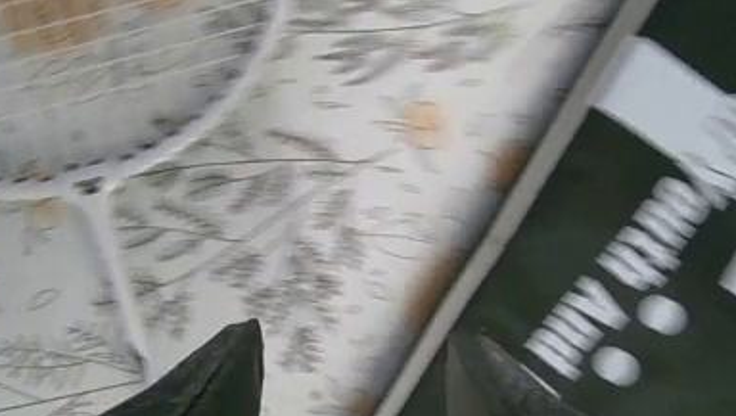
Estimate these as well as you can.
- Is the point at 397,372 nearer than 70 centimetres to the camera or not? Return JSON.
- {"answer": true}
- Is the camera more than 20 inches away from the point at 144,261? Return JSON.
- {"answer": false}
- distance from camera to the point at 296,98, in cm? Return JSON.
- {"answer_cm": 29}
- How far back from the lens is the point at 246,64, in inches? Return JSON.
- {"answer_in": 11}
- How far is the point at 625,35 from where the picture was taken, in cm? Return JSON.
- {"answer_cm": 29}
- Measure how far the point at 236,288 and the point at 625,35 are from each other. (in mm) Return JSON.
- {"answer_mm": 162}
